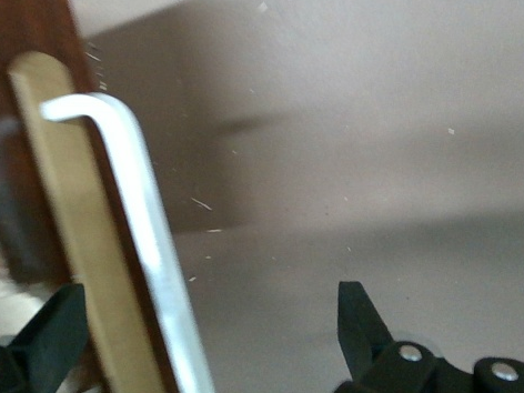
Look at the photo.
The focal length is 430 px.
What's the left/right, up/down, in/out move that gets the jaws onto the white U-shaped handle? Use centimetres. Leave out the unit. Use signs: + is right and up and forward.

[-3.3, +6.7, -0.3]

